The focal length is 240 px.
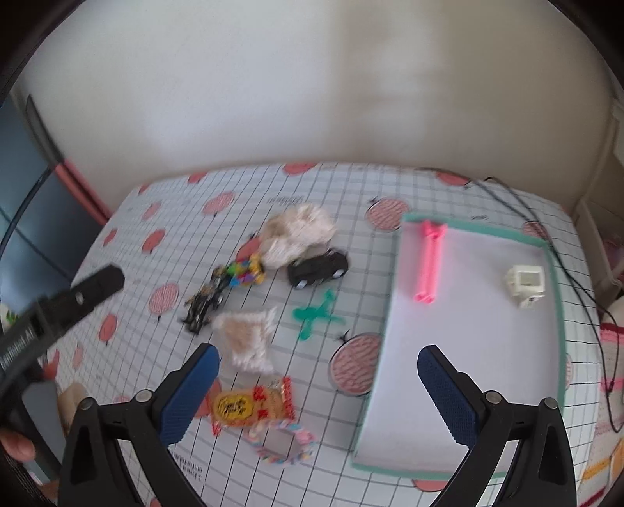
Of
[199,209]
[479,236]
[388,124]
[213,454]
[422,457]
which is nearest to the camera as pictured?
[422,457]

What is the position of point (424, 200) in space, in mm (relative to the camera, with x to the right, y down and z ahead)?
(176, -117, 347)

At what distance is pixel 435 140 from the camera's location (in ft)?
1.191

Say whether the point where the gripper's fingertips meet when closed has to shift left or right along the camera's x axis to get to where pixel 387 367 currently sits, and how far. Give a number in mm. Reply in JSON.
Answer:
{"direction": "right", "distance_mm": 74}

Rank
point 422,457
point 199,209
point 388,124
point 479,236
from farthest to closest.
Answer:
point 199,209
point 388,124
point 479,236
point 422,457

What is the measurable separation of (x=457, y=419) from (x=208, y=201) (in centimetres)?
51.5

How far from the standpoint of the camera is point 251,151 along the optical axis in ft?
1.679

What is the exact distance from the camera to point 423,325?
24.2 cm

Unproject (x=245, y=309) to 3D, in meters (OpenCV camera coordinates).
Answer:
(-0.091, 0.048, 0.303)

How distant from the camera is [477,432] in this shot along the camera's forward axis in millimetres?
49

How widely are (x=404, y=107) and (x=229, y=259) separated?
1.321ft

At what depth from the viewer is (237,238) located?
37.4 cm

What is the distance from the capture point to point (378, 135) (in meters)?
0.402

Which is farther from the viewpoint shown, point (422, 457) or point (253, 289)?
point (253, 289)

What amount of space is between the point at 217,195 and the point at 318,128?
25.0 centimetres

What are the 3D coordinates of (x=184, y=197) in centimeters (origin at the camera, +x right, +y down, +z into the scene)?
(-30.7, -17.7, 48.3)

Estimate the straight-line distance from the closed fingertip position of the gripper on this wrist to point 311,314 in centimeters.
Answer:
15.2

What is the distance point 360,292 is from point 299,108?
378 millimetres

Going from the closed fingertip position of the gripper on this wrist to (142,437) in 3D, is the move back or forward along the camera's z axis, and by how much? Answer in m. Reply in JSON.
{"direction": "back", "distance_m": 0.088}

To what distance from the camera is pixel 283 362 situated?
0.254 meters

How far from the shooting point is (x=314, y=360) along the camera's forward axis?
248 millimetres

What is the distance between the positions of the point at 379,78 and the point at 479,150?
0.753 ft

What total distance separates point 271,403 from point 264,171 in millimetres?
428

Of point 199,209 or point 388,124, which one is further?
point 199,209

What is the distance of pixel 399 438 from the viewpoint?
186 mm

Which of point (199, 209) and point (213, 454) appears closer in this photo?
point (213, 454)

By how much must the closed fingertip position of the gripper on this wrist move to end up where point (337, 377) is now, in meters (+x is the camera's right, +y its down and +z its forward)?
(0.022, 0.073, 0.105)
